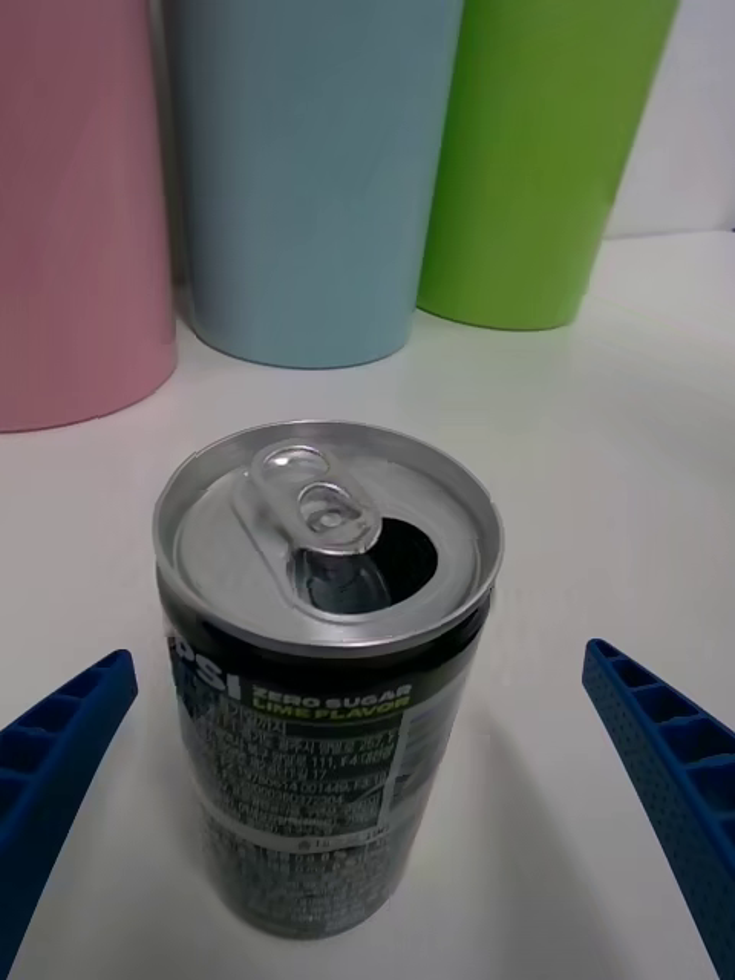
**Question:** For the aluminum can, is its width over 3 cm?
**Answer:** Yes.

